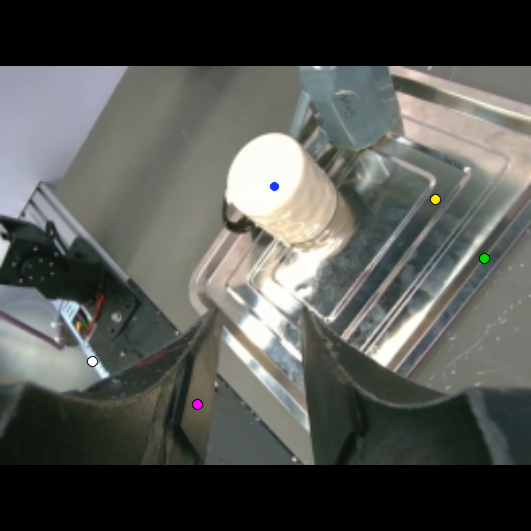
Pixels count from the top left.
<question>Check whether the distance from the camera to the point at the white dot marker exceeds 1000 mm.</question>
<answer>No</answer>
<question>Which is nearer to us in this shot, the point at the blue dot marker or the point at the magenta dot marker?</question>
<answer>The point at the magenta dot marker, by the look of it.</answer>
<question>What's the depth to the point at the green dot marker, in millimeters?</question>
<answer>The depth is 295 mm.</answer>
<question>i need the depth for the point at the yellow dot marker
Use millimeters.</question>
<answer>I'd estimate 329 mm.</answer>
